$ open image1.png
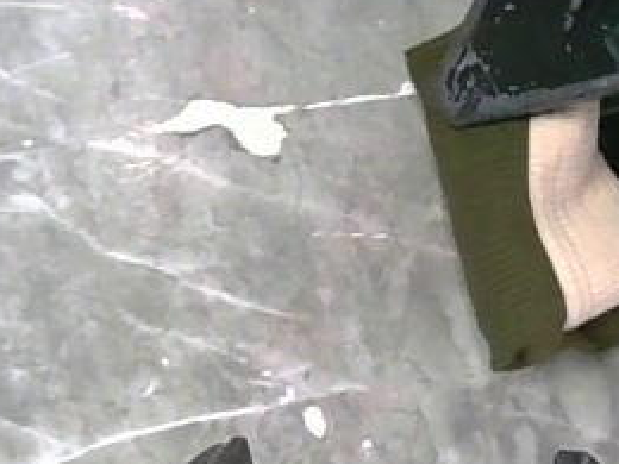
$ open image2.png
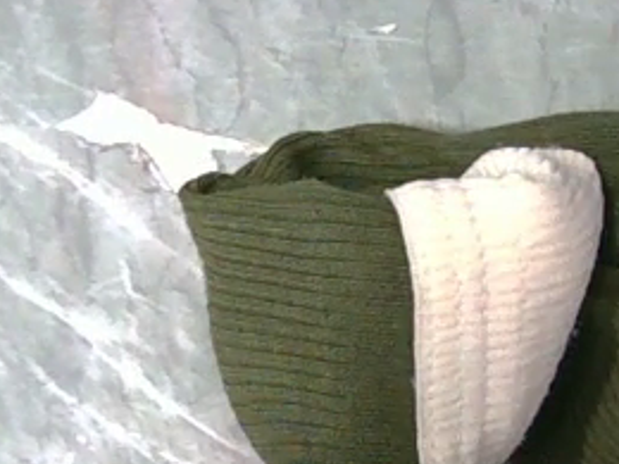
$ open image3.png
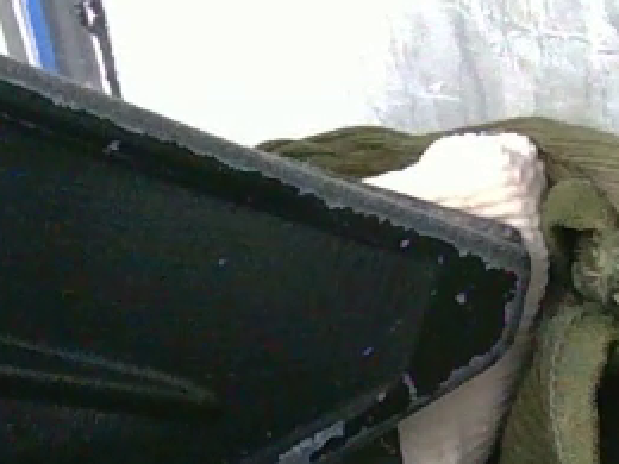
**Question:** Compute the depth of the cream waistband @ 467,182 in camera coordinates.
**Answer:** 4.6 inches.

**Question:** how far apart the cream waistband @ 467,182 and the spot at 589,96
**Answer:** 0.7 inches.

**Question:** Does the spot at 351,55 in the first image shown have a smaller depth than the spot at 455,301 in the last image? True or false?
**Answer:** False.

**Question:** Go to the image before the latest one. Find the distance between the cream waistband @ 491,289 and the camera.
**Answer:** 4.3 inches.

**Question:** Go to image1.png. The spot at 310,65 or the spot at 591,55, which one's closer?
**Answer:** The spot at 591,55.

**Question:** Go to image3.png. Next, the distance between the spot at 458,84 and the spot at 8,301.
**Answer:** 2.8 inches.

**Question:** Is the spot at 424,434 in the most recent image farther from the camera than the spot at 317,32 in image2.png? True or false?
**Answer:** False.

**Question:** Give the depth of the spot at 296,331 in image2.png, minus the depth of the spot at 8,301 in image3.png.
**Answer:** 1.0 inches.

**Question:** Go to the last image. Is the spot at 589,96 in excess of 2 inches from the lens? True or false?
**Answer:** True.

